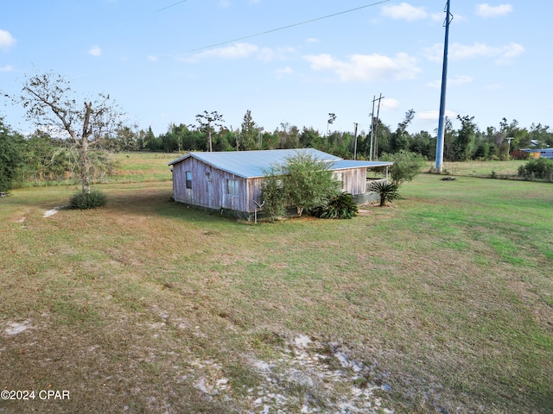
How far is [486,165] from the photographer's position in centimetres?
5169

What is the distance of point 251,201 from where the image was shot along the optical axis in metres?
15.6

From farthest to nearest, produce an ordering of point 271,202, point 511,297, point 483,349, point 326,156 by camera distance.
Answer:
1. point 326,156
2. point 271,202
3. point 511,297
4. point 483,349

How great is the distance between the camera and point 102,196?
18.6 metres

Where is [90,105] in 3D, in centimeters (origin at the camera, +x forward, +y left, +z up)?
(1723, 895, 488)

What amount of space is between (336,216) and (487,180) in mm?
23267

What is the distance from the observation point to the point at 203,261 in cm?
988

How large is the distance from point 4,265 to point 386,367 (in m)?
9.50

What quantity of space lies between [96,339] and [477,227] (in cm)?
1383

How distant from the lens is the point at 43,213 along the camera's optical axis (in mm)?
16750

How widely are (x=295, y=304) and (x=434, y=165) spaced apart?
46955 mm

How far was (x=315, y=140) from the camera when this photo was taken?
202ft

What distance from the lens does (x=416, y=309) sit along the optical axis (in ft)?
23.2

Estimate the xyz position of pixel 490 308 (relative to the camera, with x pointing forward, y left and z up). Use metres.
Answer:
(7.14, -4.26, -2.02)

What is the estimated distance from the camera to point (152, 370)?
498 centimetres

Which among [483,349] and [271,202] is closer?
[483,349]

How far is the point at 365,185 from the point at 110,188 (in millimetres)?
18639

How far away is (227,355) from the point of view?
544 centimetres

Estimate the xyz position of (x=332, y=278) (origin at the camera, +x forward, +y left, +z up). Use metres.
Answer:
(8.73, -1.36, -1.74)

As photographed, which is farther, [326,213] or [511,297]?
[326,213]

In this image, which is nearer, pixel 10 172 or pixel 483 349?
pixel 483 349

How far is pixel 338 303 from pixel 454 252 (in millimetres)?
5517

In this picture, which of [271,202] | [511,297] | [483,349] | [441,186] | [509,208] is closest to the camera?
[483,349]
